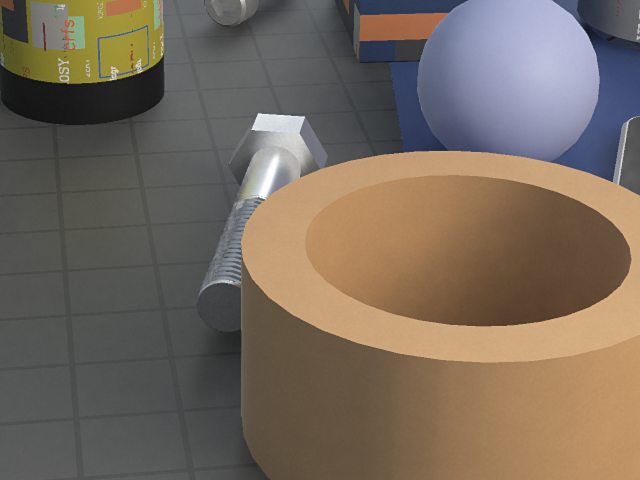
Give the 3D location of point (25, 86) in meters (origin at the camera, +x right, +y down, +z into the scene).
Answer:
(-0.098, -0.051, 0.585)

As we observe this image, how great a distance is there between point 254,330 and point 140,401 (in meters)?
0.052

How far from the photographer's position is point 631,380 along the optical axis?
1.245 ft

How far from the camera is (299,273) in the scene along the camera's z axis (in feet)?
1.301

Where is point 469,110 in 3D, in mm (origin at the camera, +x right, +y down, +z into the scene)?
(45, -39, 529)

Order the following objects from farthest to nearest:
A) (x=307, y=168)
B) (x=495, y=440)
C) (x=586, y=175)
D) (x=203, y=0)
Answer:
1. (x=203, y=0)
2. (x=307, y=168)
3. (x=586, y=175)
4. (x=495, y=440)

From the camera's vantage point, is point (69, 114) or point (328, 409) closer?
point (328, 409)

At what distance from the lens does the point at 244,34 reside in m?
0.665

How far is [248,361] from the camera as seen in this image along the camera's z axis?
408mm

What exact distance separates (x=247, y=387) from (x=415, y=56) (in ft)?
0.835

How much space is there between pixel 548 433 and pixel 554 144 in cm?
17.8

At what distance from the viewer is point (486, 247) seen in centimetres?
45.2

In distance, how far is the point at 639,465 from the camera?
395 mm

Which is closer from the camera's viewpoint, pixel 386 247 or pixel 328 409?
pixel 328 409

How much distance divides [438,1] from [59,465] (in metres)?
0.280

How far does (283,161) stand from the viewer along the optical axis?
51.8 centimetres

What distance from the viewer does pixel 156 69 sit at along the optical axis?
59.8cm
